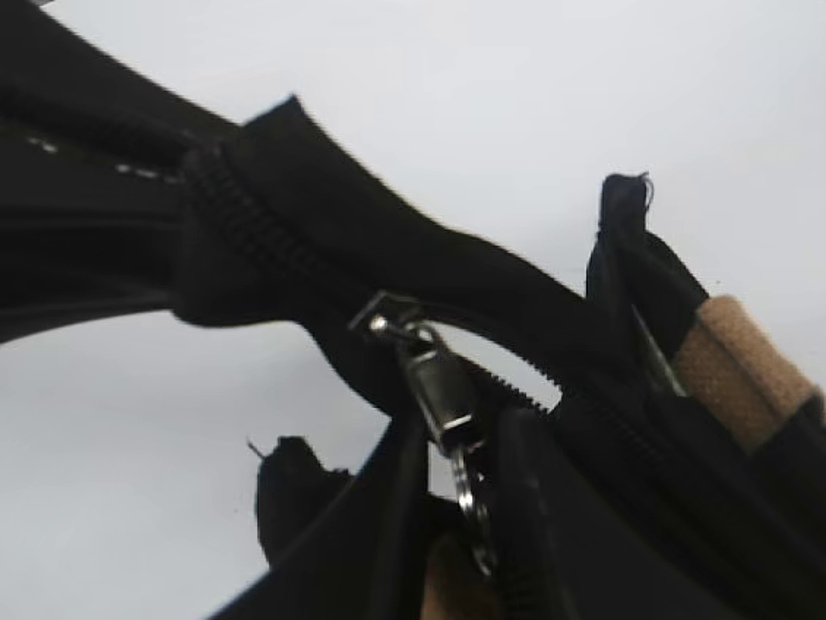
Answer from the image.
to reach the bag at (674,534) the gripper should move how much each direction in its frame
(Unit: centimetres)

right by 3.7 cm, down by 1.2 cm, back by 0.2 cm

